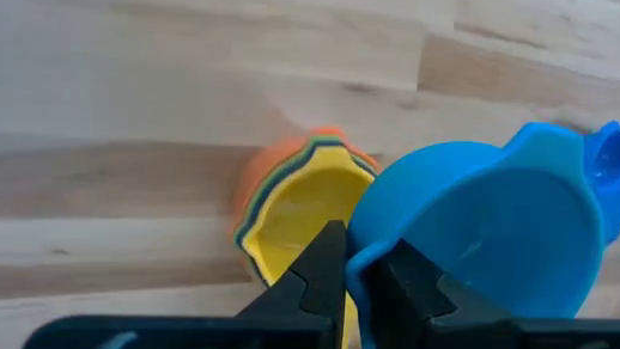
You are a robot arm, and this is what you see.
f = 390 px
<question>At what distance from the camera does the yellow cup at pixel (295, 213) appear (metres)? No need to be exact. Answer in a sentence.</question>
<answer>Relative to the camera, the yellow cup at pixel (295, 213) sits at a depth of 0.22m.</answer>
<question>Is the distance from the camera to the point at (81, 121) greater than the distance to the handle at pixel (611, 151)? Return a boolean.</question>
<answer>false</answer>
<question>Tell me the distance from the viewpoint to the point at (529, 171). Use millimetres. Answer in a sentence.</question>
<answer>The distance from the camera to the point at (529, 171) is 94mm.</answer>
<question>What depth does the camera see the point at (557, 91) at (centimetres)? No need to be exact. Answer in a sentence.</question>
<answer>The point at (557, 91) sits 30cm from the camera.</answer>
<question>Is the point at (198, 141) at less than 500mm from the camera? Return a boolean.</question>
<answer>true</answer>
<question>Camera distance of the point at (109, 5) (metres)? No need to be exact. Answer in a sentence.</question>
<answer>The point at (109, 5) has a depth from the camera of 0.19m.</answer>
